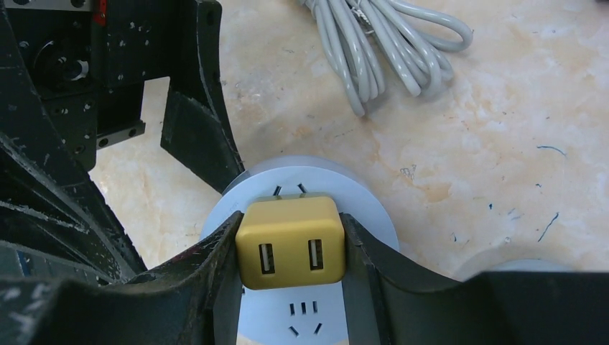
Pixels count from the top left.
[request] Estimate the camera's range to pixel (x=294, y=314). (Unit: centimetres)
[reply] 17cm.
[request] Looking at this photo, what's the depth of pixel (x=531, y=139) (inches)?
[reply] 9in.
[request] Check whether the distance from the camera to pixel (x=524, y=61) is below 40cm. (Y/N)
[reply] Y.
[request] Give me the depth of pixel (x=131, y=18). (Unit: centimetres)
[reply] 14cm.
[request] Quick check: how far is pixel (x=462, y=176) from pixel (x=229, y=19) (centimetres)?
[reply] 24cm.
